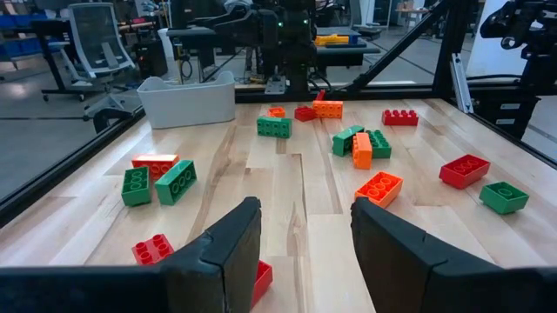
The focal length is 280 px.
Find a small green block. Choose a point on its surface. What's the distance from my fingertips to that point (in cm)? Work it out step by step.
Where the fingertips would meet: at (307, 208), depth ~ 11.0 cm
Small green block: at (136, 195), depth ~ 35.1 cm
Ahead = object depth - fingertip depth = 35.1 - 11.0 = 24.1 cm
Right of the fingertips ~ -19.1 cm
Down from the fingertips ~ 2.6 cm
Straight-line distance = sqrt(ahead**2 + right**2 + down**2) = sqrt(24.1**2 + (-19.1)**2 + 2.6**2) = 30.9 cm
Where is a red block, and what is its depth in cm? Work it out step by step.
Position in the image: (463, 172)
Edge pixels: (444, 181), (486, 161)
Apparent size = sqrt((486 - 444)**2 + (181 - 161)**2) = 47 px
Real size ~ 6.5 cm
Distance = focal length * real size / apparent size = 280 * 6.5 / 47 = 38.7 cm
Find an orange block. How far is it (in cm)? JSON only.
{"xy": [381, 188], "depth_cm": 34.0}
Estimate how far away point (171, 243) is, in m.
0.302
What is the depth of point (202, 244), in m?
0.068
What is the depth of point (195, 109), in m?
0.579
